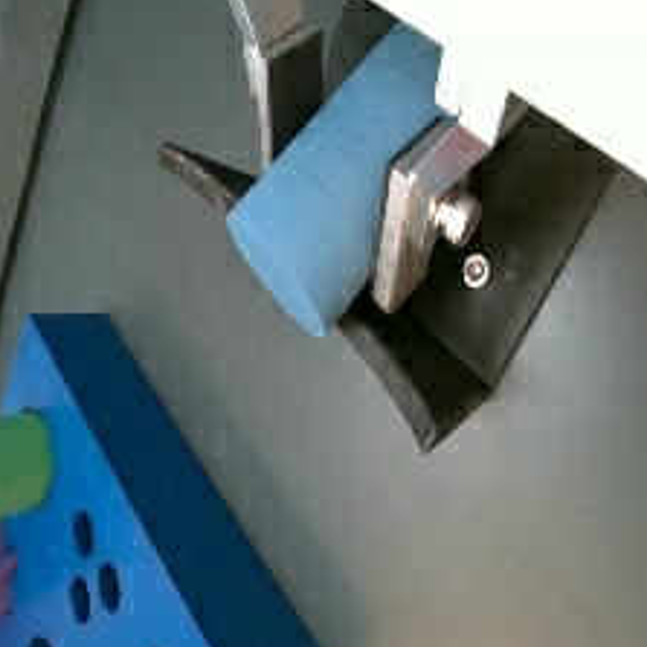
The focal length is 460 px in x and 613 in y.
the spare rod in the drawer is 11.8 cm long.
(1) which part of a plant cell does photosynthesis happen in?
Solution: the chloroplasts
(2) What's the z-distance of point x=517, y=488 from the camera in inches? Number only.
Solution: 6.8
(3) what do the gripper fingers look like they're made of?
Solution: they look like they're made of metal.
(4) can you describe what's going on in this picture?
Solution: a light blue cylinder sits between two metal gripper fingers, over a dark curved holder on a grey surface. at the lower left there's a thick blue board with holes in it, with a green piece and a bit of something purple at the edge.
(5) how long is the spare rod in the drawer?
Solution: the spare rod is 11.8 cm long.
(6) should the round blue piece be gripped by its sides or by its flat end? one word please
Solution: sides
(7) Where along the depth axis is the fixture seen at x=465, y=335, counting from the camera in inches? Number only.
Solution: 6.9
